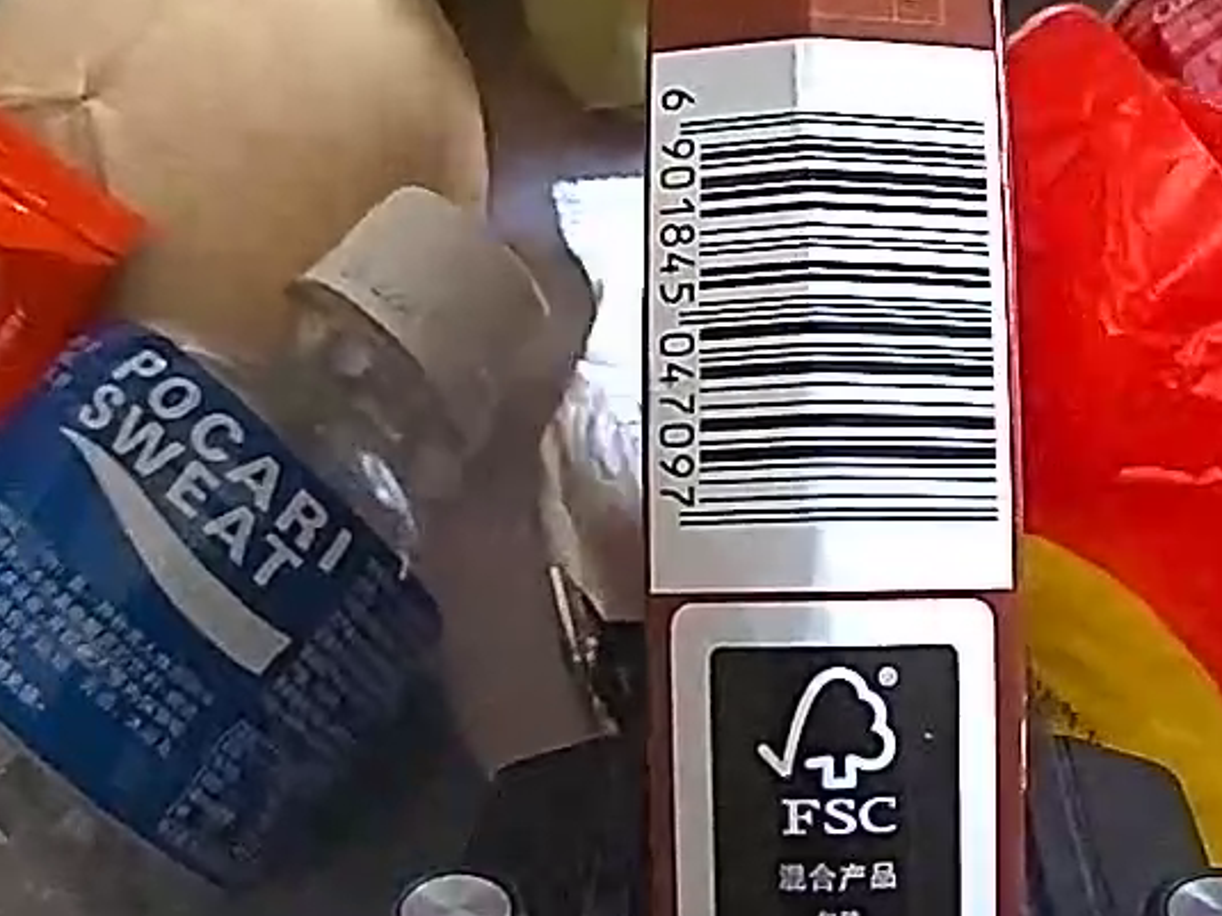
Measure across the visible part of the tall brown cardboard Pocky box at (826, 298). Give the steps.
True size ≈ 2.1 cm
Opposite edges: (652, 301), (1008, 296)
Apparent size = √((1008 − 652)² + (301 − 296)²) = 356 px
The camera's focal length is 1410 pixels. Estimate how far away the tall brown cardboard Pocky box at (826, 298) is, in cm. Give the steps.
Depth = focal length × true size / apparent size = 1410 × 2.1 / 356 = 8.3 cm
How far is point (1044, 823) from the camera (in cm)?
8.8
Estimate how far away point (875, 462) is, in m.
0.080
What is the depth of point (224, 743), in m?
0.140
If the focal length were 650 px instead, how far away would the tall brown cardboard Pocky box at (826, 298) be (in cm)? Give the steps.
Depth = focal length × true size / apparent size = 650 × 2.1 / 356 = 3.8 cm
